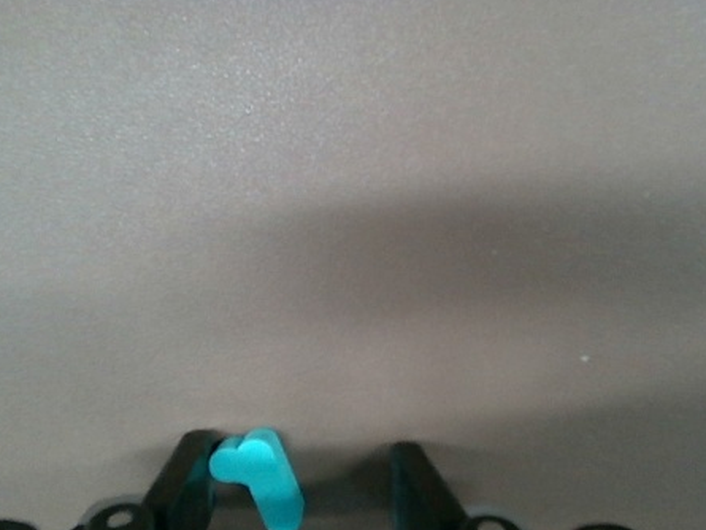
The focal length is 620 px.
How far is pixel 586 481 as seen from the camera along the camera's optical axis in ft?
0.50

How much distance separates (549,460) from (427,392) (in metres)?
0.03

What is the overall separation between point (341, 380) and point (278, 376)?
0.02 meters

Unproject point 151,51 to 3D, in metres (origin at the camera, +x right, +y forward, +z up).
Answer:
(-0.048, 0.143, 0.050)

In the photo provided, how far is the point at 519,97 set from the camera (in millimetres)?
139

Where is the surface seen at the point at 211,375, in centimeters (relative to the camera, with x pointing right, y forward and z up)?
(-3.5, 15.3, -2.7)

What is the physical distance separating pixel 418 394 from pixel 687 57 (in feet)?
0.32

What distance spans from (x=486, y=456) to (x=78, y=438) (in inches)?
4.09

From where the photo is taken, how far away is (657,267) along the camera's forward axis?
14.2 cm

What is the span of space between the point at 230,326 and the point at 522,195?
7.6 cm

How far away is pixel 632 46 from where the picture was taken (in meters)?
0.14

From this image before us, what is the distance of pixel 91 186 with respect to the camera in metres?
0.15

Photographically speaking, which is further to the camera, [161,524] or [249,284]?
[249,284]

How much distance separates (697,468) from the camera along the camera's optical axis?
0.15m

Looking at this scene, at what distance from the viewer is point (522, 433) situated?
0.494ft

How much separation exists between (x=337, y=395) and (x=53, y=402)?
7.3 cm

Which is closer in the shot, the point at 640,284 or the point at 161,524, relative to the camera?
the point at 161,524

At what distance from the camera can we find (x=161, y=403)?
0.510ft

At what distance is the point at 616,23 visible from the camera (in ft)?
0.44

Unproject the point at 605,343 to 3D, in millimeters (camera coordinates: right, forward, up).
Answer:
(60, 146, -19)
